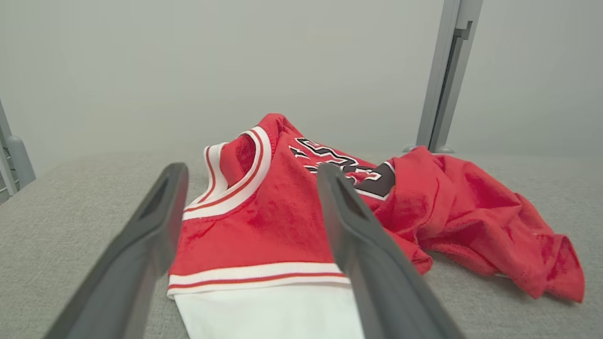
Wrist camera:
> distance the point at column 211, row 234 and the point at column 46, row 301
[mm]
129 millimetres
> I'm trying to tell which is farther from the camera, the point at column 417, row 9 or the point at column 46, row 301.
The point at column 417, row 9
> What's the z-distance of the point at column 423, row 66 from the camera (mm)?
689 millimetres
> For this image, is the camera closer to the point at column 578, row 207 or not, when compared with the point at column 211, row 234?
No
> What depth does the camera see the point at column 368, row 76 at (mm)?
696 millimetres
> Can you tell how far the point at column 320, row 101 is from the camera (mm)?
719 millimetres
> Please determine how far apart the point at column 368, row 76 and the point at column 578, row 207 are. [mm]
430 millimetres
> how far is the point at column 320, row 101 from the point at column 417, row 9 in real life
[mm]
247 millimetres
